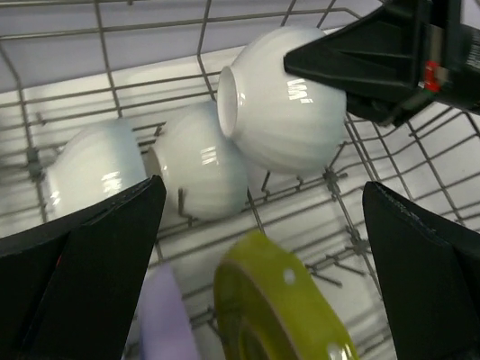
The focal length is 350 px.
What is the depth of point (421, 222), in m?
0.097
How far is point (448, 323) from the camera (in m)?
0.076
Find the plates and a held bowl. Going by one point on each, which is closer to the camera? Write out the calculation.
Plates: at (259, 288), depth ≈ 20.3 cm
Held bowl: at (277, 98), depth ≈ 22.4 cm
Depths: 20.3 < 22.4
Answer: plates
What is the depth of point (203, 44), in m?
0.453
